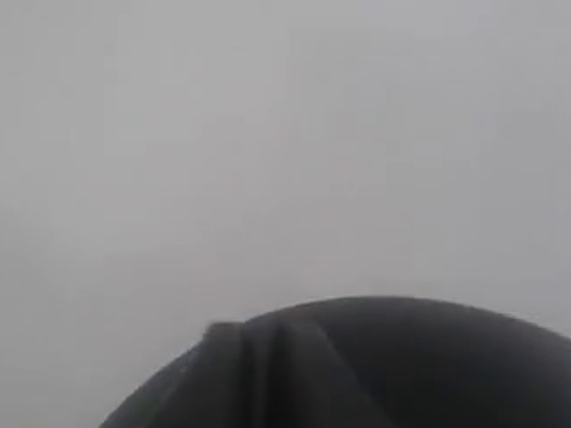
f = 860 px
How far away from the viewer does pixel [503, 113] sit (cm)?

51

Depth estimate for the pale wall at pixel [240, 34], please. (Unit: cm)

47

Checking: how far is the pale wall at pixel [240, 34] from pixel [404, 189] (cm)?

13

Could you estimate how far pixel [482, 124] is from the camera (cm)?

51

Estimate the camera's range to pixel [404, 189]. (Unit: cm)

50

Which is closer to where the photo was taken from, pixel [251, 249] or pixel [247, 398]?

pixel [247, 398]

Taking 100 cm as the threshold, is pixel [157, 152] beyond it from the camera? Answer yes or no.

no

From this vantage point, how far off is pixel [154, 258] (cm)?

47

